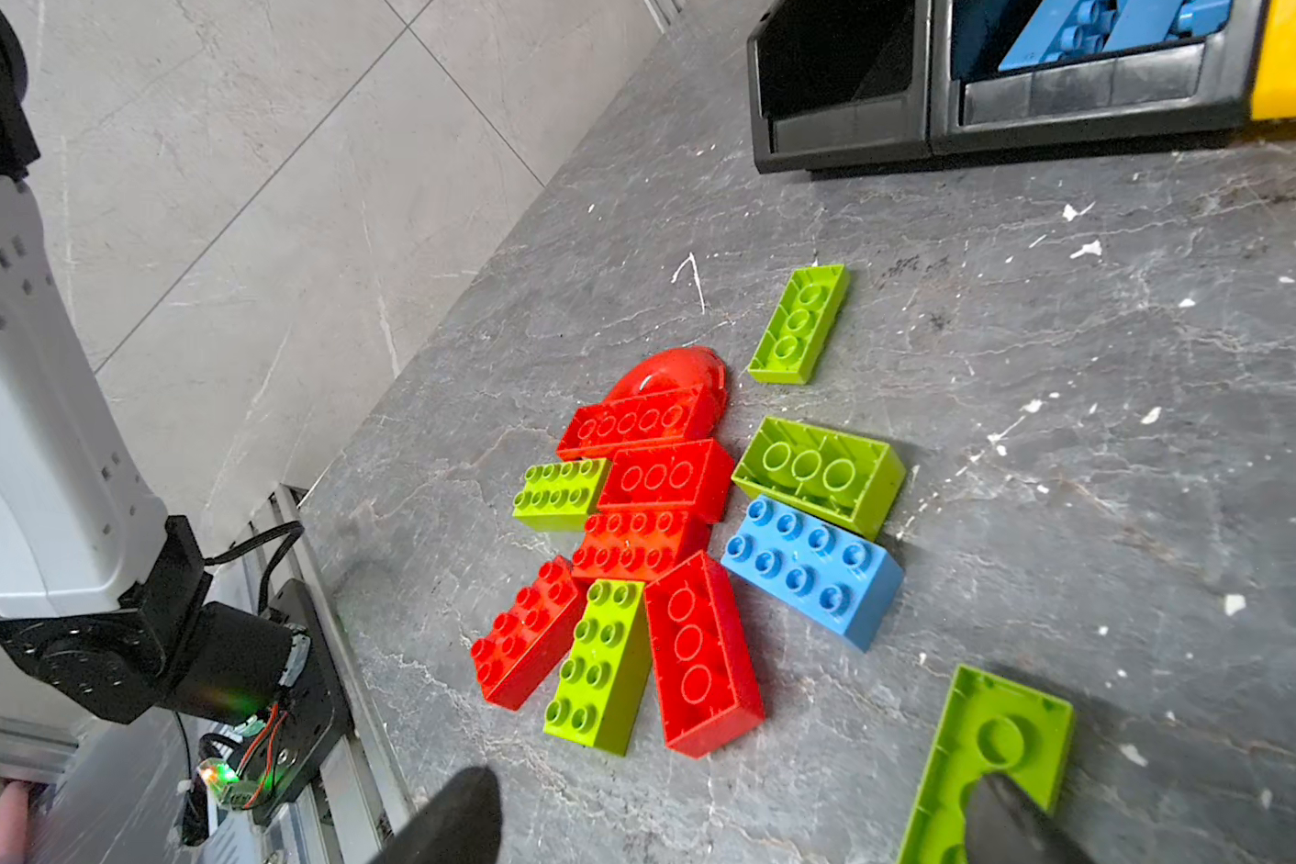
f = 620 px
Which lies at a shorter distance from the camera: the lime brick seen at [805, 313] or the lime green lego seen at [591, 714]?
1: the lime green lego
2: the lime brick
1: the lime green lego
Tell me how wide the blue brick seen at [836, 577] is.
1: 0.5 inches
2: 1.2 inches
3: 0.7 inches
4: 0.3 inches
2: 1.2 inches
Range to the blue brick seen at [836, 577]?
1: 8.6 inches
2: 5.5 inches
1: 8.6 inches
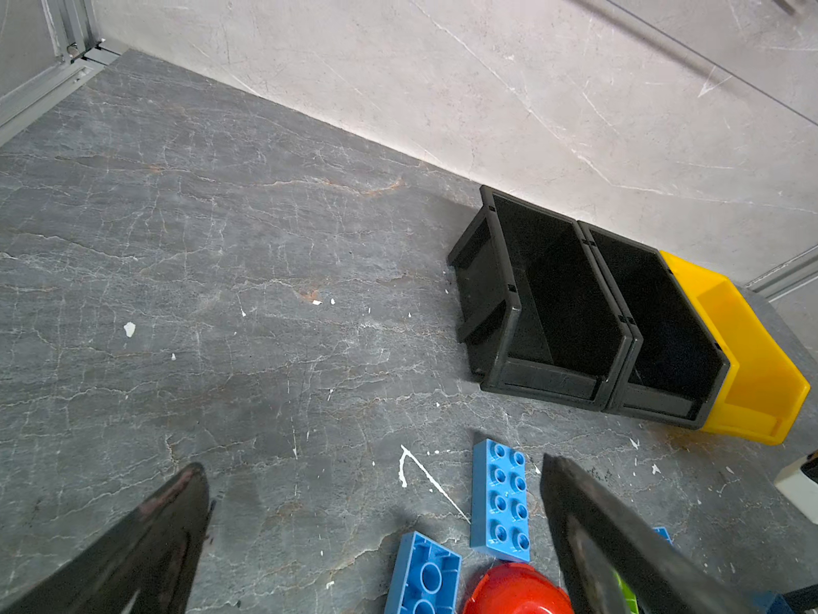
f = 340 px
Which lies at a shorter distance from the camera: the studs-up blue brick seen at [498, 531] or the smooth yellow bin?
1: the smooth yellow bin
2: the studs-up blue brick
2: the studs-up blue brick
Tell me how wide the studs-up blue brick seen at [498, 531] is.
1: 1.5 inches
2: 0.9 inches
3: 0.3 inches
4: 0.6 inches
1: 1.5 inches
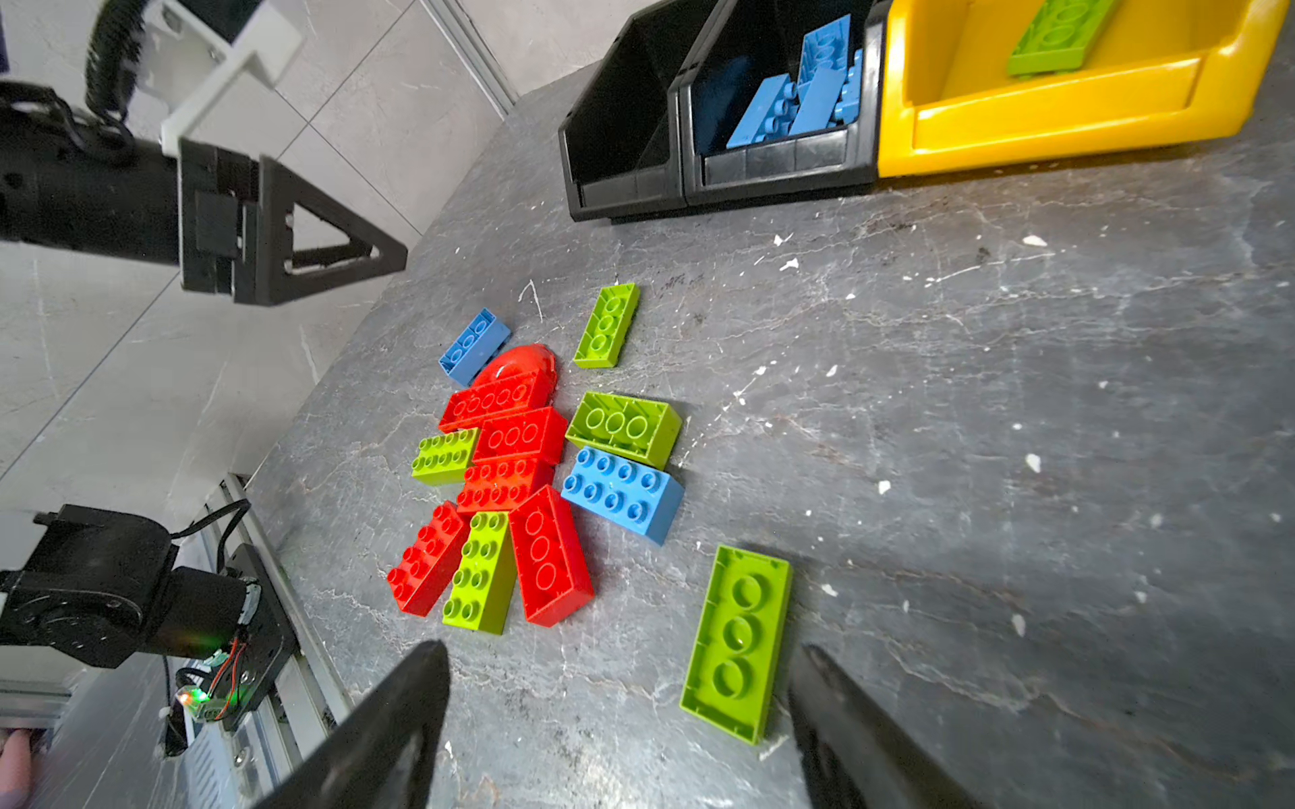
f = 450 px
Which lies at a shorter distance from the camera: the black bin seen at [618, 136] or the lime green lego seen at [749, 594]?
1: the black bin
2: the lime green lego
2: the lime green lego
